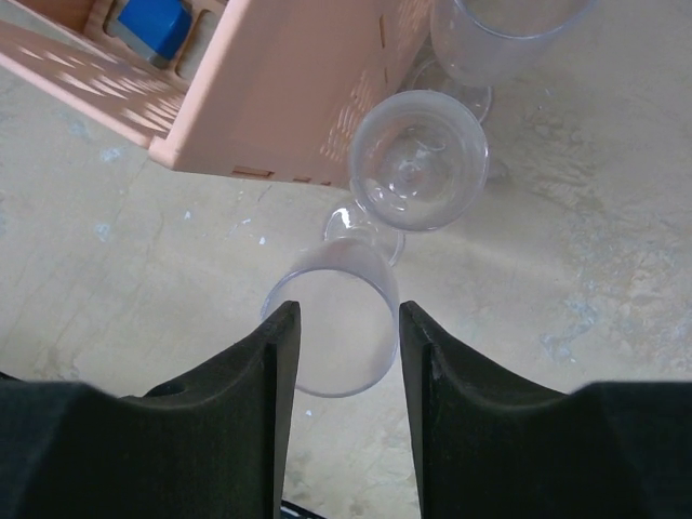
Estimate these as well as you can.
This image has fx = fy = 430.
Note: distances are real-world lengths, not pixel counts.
For the log: distance between the spot at (48,146) and the spot at (567,226)? Reply in plain English. Answer: It's about 46.0 cm.
Depth ordering question: the spot at (293,138) in front of the spot at (567,226) relative to the camera? Answer yes or no. Answer: Yes.
Could you figure out which of the spot at (362,39) and the spot at (619,231) is farther away? Reply in plain English. Answer: The spot at (619,231) is further.
How far away from the viewer does the spot at (48,146) sit? Reply in plain English. Answer: 38.0 cm.
Tell me the distance between the spot at (524,363) and the spot at (293,138). Reply in plain English. Answer: 30.1 cm or so.
Give me the direct distance from the spot at (619,231) to the spot at (17,363). Reply in plain English. Answer: Best guess: 57.3 cm.
What distance is the spot at (17,363) from the camera at? Reply in plain English. Answer: Depth: 42.1 cm.
